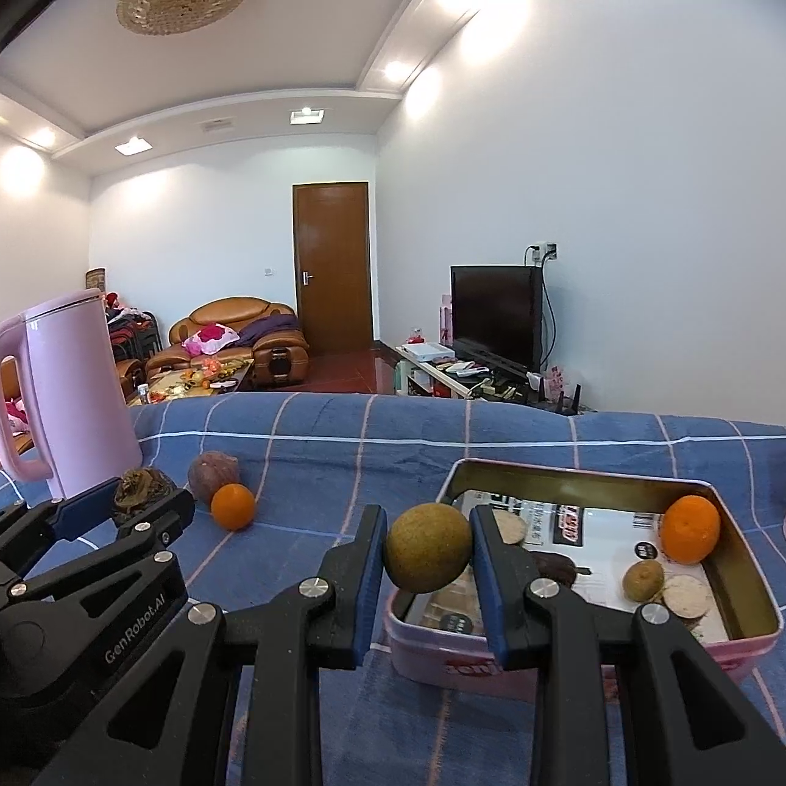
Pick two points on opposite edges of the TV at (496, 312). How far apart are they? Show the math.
True span ≈ 48.7 cm
Endpoints: (496, 265), (496, 367)
Span in pixels = 367 − 265 = 102 px
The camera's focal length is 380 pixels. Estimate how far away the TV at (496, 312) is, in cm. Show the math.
Distance = focal length × true span ÷ span in pixels = 380 × 48.7 ÷ 102 = 181.4 cm
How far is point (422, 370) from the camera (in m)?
2.18
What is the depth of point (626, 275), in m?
1.13
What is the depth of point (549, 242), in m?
1.48
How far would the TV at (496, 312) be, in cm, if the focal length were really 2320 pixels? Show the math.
Distance = focal length × true span ÷ span in pixels = 2320 × 48.7 ÷ 102 = 1107.7 cm
